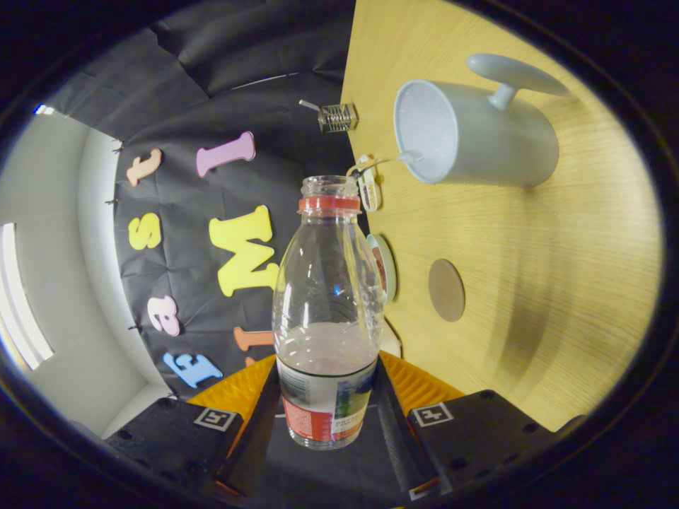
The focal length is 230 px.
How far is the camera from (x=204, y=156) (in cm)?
80.7

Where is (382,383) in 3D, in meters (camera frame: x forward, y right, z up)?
(0.099, 0.024, -0.075)

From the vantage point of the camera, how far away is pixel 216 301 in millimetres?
873

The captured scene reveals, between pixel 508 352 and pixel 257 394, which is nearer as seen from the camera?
pixel 257 394

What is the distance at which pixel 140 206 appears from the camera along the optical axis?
2.879 feet

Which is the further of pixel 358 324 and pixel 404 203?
pixel 404 203

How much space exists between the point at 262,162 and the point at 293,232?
1.129ft

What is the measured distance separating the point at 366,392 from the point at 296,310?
6.9 cm

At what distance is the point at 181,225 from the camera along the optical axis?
33.85 inches

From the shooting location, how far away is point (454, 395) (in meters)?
0.08

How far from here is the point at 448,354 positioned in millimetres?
308

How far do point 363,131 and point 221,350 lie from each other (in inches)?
44.90

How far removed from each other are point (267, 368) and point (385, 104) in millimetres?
476

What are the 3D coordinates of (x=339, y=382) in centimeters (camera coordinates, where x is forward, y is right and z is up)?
(9.6, 0.1, -7.1)

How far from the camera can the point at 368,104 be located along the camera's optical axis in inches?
16.07

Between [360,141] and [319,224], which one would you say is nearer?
[319,224]

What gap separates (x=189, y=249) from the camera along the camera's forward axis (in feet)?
2.84
